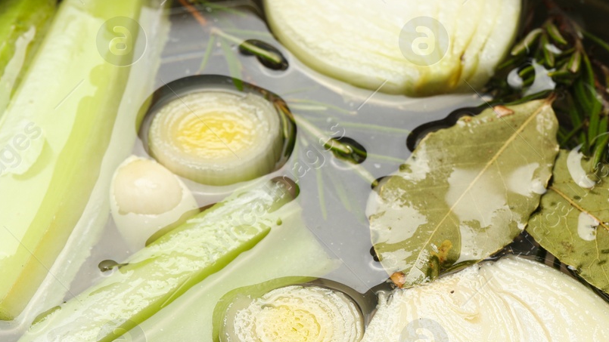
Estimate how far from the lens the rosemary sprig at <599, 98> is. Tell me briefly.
It's 404 millimeters away.

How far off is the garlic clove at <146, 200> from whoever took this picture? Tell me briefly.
Estimated at 372 millimeters.

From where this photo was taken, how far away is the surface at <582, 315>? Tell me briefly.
I'd say 356 millimeters.

